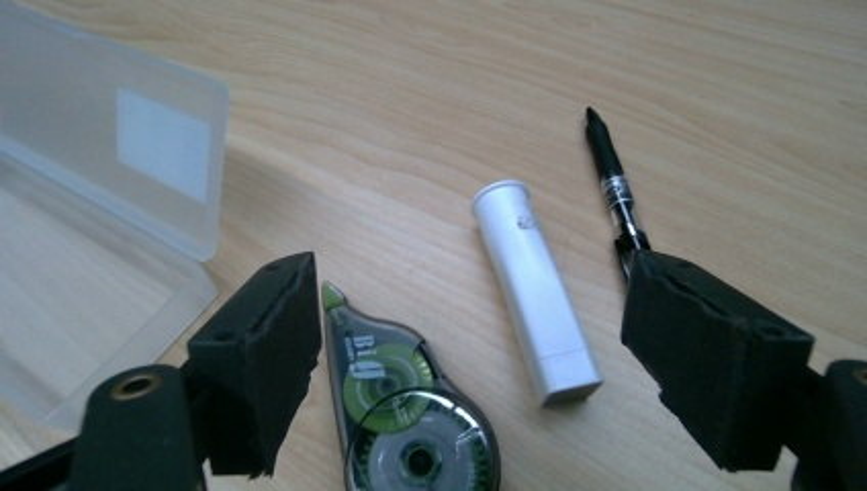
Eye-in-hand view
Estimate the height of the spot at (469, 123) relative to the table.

around 0.0 cm

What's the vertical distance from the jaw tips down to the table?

around 6.8 cm

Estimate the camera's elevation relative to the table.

around 16.4 cm

